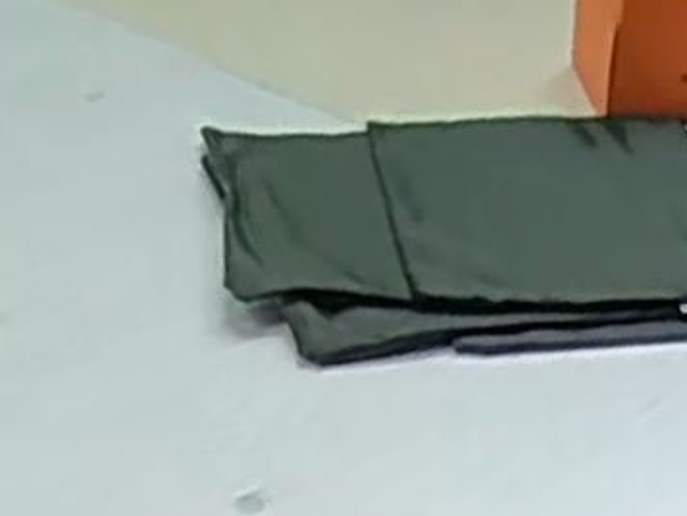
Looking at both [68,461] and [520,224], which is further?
[520,224]

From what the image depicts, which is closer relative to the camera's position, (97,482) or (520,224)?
(97,482)

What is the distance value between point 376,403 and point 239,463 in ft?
0.28

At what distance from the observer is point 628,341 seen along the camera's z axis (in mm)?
869

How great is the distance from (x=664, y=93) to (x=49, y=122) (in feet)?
1.54

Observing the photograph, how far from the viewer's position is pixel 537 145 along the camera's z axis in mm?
1068

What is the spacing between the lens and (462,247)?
927mm

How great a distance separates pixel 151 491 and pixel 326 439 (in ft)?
0.30

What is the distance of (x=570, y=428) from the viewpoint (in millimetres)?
787

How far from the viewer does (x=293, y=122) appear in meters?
1.18

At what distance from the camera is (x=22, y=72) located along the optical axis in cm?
123.8

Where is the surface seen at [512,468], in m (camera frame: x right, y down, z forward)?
(0.084, 0.104, 0.753)

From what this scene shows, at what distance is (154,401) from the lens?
0.80 meters

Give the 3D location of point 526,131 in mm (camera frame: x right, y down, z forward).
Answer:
(131, -90, 1088)

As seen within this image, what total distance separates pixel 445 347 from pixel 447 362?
0.01 metres

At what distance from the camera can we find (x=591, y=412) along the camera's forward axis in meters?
0.80

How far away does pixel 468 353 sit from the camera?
0.84m

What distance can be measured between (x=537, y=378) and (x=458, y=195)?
18.5 centimetres

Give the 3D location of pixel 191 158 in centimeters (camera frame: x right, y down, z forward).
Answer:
(-11.1, -7.3, 113.3)

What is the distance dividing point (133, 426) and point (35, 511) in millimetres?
85

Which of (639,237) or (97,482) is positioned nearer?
(97,482)
